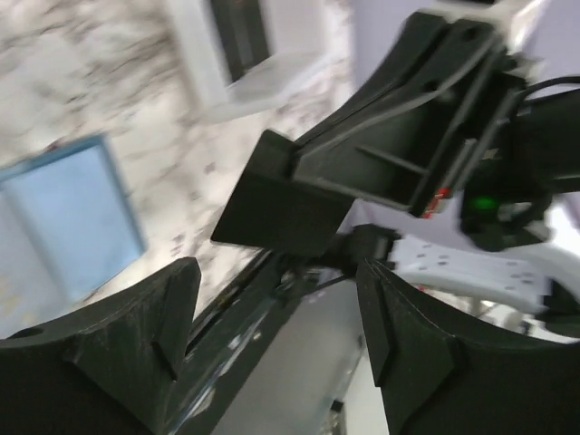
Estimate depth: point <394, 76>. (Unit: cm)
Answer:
Maybe 18.0 cm.
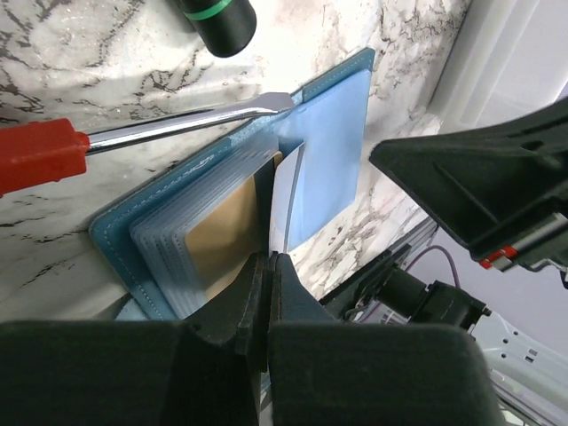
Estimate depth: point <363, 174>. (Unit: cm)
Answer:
Maybe 26.8 cm.
